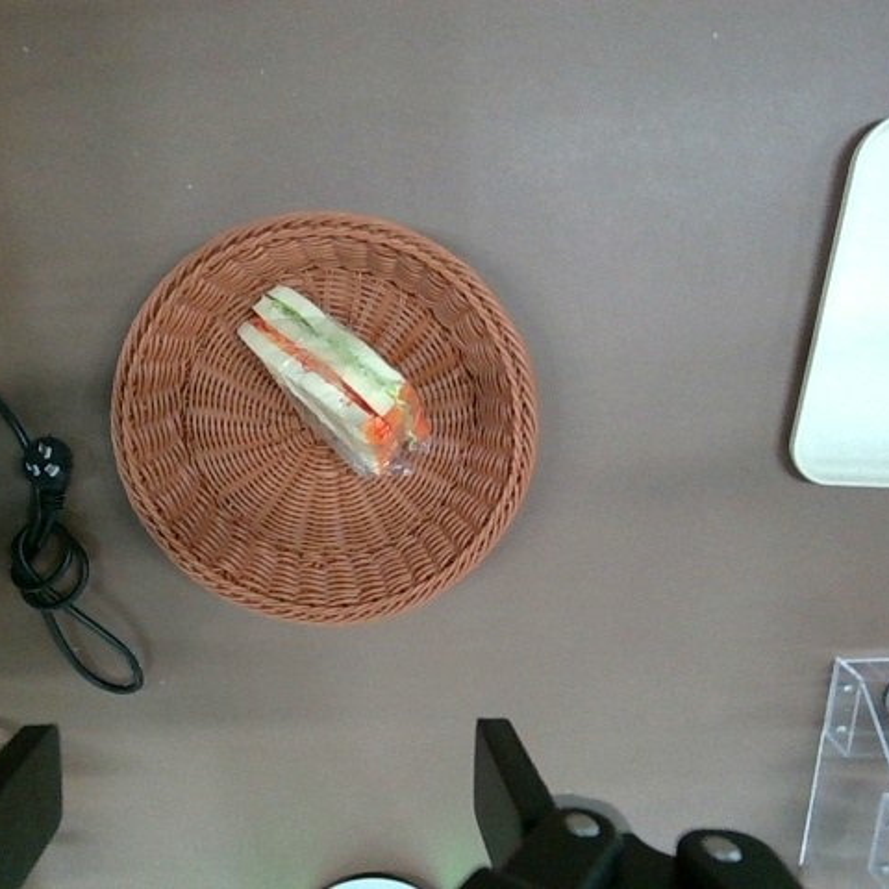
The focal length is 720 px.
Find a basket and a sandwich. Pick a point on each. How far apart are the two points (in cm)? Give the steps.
Basket: pixel (228, 528), depth ≈ 54.7 cm
Sandwich: pixel (336, 382), depth ≈ 43.7 cm
Difference across the image ≈ 13.3 cm
Depth difference = 54.7 - 43.7 = 11.0 cm
Total distance = √(difference across the image² + depth difference²) = √(13.3² + 11.0²) = 17.3 cm
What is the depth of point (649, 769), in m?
0.63
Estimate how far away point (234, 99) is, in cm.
49.0
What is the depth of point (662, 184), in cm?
50.4
